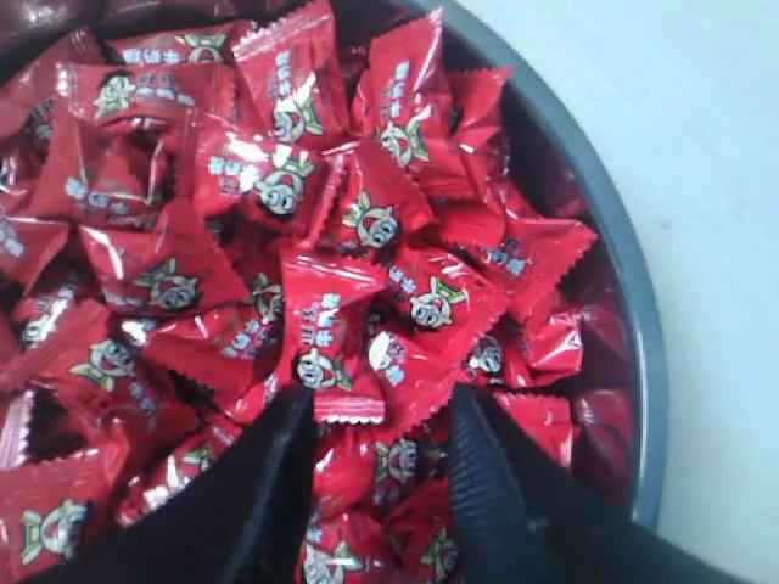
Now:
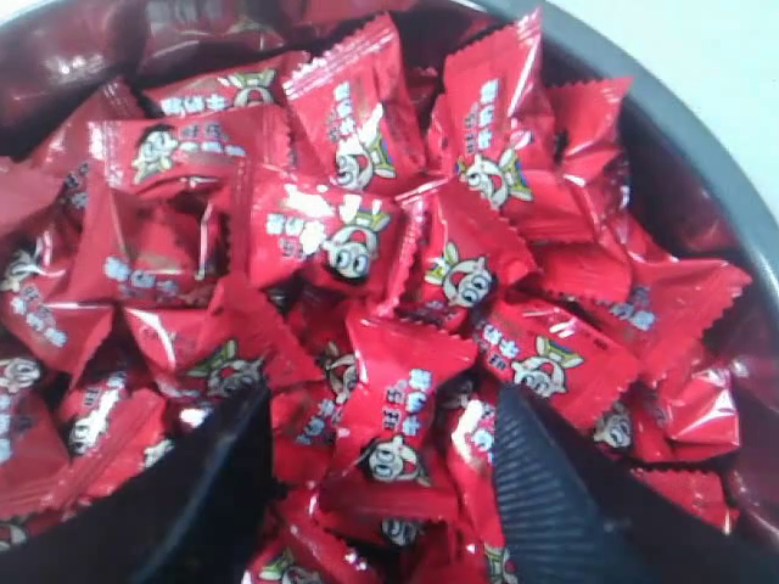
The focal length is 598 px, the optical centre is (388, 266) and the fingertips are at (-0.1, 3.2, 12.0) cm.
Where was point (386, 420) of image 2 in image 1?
[304, 336]
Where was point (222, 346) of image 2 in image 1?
[164, 261]
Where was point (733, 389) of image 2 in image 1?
[581, 328]
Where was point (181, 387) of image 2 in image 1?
[126, 295]
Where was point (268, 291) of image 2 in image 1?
[207, 222]
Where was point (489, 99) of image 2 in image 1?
[402, 76]
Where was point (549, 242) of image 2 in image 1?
[443, 198]
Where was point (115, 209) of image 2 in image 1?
[78, 137]
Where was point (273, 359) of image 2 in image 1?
[208, 278]
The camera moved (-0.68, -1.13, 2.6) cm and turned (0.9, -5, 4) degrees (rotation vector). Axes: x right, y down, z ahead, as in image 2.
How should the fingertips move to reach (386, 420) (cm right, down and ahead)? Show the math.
In image 1: (304, 336)
Lens distortion: small
Without the rotation = (304, 336) rotated by (-0.9, 5, -4) degrees = (362, 349)
Disparity in y = 349 - 420 = -71 px
Pixels from centre = 349 - 266 = 83 px
Depth = (focal length * move down - pixels from centre * move ahead) / disparity = (598 * (-1.13) - 83 * 2.6) / (-71) = (-675.74 - 215.8) / (-71) = -891.54 / (-71) = 12.6 cm
Right of the camera = (x - centre x) * depth / focal length = (386 - 388) * 12.6 / 598 = 0.0 cm
Down from the camera = (y - centre y) * depth / focal length = (420 - 266) * 12.6 / 598 = 3.2 cm
Offset = (right, down, depth) - fingertips = (0.0, 3.2, 12.6) - (-0.1, 3.2, 12.0) = (0.1, 0.0, 0.6) cm
Is that point where the fingertips would close? maybe
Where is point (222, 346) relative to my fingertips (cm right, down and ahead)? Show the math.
In image 1: (164, 261)
Lens distortion: small
Without the rotation = (164, 261) rotated by (-0.9, 5, -4) degrees = (222, 284)
Disparity in y = 284 - 346 = -62 px
Pixels from centre = 284 - 266 = 18 px
Depth = (focal length * move down - pixels from centre * move ahead) / disparity = (598 * (-1.13) - 18 * 2.6) / (-62) = (-675.74 - 46.8) / (-62) = -722.54 / (-62) = 11.7 cm
Right of the camera = (x - centre x) * depth / focal length = (222 - 388) * 11.7 / 598 = -3.2 cm
Down from the camera = (y - centre y) * depth / focal length = (346 - 266) * 11.7 / 598 = 1.6 cm
Offset = (right, down, depth) - fingertips = (-3.2, 1.6, 11.7) - (-0.1, 3.2, 12.0) = (-3.1, -1.6, -0.3) cm
Is that point where the fingertips would close? maybe
